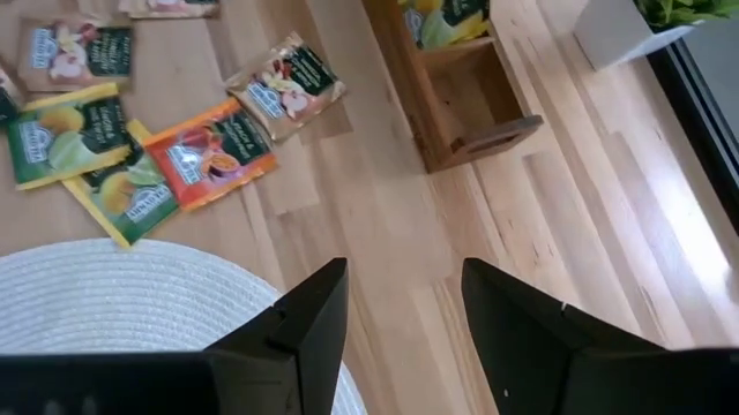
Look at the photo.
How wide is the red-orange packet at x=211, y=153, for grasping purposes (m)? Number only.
0.079
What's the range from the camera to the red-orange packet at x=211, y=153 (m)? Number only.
0.279
